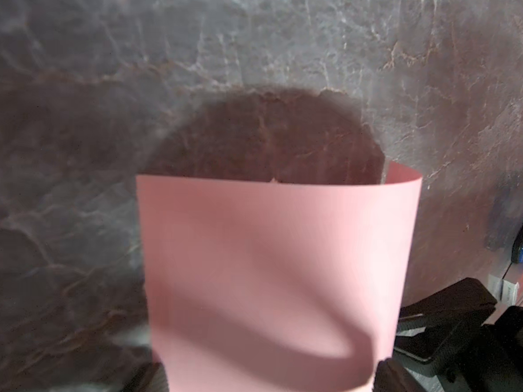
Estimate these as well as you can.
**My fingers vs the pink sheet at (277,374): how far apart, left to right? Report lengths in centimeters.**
right by 0.2

